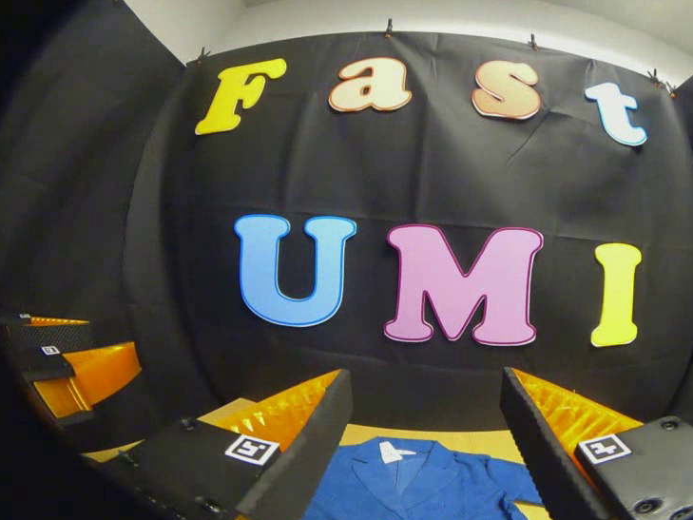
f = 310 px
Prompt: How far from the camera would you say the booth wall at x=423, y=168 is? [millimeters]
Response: approx. 703 mm

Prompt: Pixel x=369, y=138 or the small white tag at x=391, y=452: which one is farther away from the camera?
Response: pixel x=369, y=138

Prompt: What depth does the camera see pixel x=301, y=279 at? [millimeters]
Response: approx. 768 mm

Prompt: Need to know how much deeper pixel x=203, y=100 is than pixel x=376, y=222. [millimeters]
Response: approx. 180 mm

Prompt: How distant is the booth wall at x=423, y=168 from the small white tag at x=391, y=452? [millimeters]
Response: approx. 782 mm

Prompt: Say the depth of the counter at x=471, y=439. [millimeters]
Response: approx. 611 mm

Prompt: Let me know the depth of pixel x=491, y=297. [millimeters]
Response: approx. 631 mm

